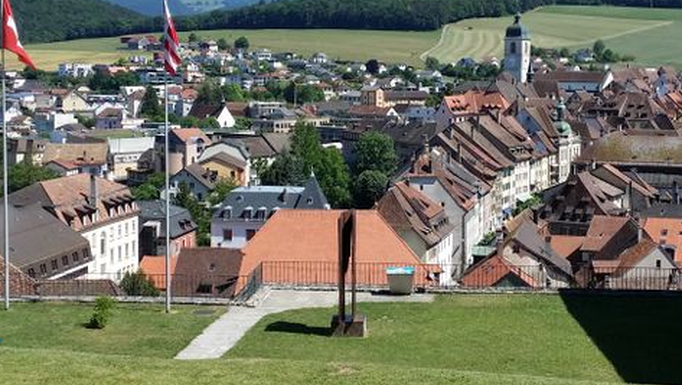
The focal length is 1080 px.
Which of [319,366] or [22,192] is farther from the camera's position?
[22,192]

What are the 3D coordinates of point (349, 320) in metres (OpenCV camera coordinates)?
(0.18, 2.68, 22.94)

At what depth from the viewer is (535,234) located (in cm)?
6451

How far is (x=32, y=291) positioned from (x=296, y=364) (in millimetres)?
13883

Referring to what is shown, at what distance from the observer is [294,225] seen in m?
46.0

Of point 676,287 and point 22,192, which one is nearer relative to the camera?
point 676,287

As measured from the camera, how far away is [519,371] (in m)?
20.3

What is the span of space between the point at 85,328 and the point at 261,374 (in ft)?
23.3

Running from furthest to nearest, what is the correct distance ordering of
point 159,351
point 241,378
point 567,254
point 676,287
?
point 567,254, point 676,287, point 159,351, point 241,378

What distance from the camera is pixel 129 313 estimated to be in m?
24.3

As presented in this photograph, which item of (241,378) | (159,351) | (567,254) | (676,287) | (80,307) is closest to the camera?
(241,378)

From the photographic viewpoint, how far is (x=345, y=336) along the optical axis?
2260 centimetres

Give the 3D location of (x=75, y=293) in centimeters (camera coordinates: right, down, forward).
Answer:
(-713, 269, 2935)

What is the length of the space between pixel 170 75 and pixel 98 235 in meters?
56.3

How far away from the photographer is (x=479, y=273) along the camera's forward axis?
1729 inches

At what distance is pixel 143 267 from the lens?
197 ft

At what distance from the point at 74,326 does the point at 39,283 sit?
7533 mm

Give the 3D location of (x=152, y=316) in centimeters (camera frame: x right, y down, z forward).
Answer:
(-415, 271, 2402)

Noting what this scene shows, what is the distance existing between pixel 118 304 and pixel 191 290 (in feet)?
88.5

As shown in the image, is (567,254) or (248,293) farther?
(567,254)

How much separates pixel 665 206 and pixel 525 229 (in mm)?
15865

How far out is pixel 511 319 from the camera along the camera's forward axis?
973 inches

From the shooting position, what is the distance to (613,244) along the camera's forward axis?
62329 mm
